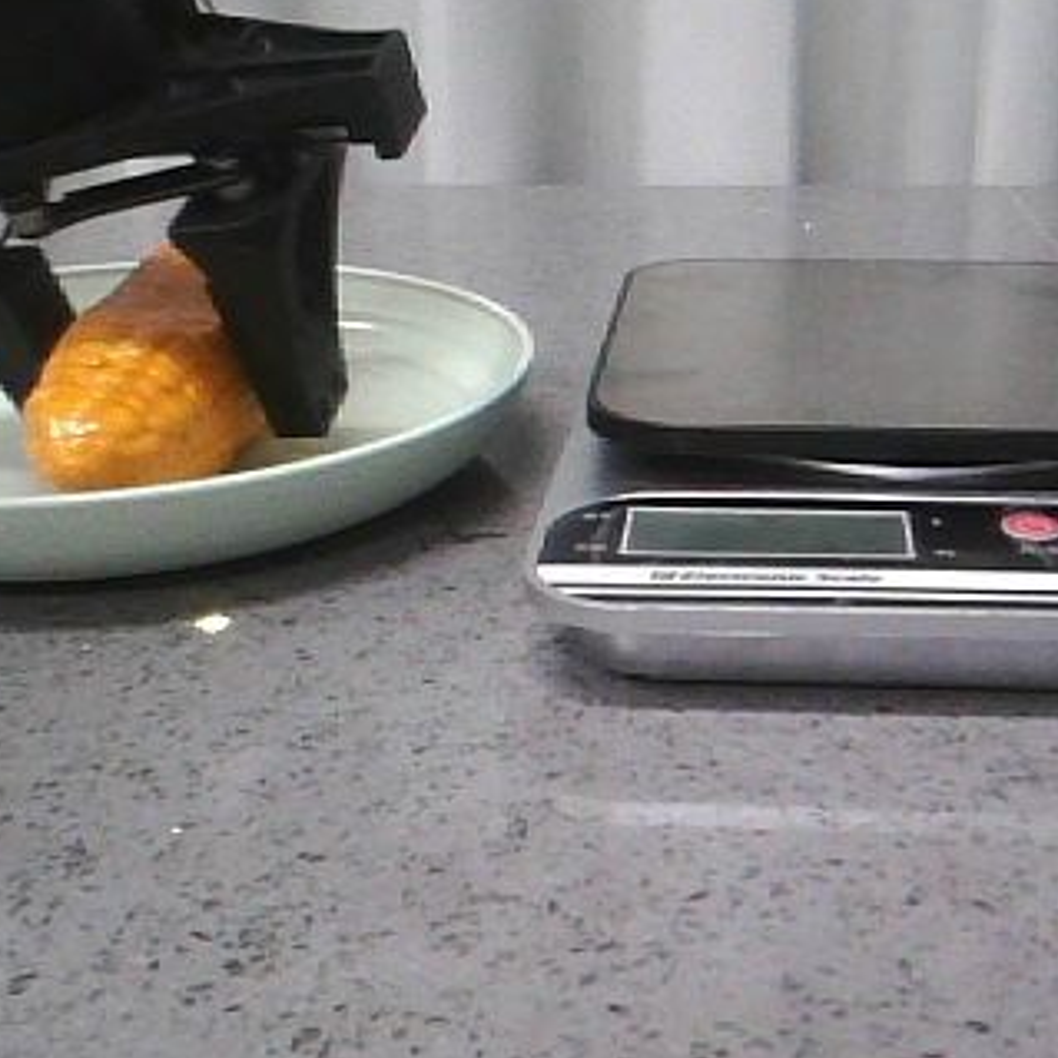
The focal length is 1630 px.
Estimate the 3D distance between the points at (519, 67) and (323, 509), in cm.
49.4
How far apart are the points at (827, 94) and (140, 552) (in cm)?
58.6
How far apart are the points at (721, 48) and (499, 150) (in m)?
0.114
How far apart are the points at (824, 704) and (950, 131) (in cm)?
58.4
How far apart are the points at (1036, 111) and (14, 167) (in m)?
0.539
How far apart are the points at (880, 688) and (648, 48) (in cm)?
55.6
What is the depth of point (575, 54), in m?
0.809
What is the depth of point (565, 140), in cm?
81.6
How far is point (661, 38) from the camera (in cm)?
75.9
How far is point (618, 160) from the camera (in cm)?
82.9
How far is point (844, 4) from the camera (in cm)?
80.4
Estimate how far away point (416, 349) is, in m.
0.459
